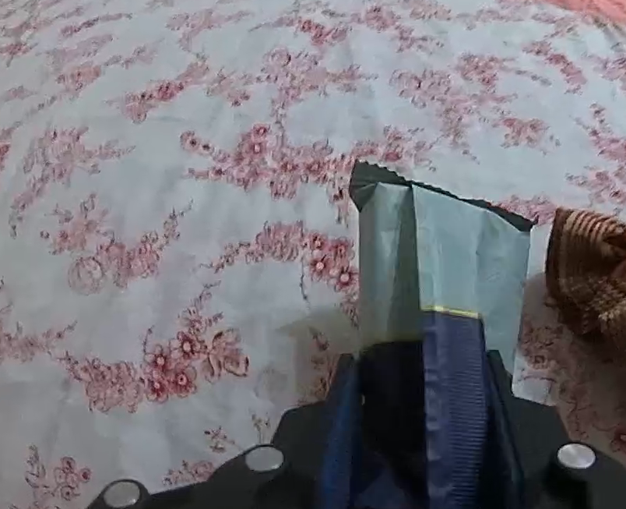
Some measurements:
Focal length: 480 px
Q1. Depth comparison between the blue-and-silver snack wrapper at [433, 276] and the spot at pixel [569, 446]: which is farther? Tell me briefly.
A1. The blue-and-silver snack wrapper at [433, 276], it's more distant.

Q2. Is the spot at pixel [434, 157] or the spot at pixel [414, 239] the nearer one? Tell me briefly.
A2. It looks like the spot at pixel [414, 239] is nearer.

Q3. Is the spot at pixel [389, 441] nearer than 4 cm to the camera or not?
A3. No.

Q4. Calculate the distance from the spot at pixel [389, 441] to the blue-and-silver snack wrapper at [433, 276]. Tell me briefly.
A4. Best guess: 3.7 cm.

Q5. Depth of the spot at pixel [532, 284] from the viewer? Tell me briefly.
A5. Around 15.9 cm.

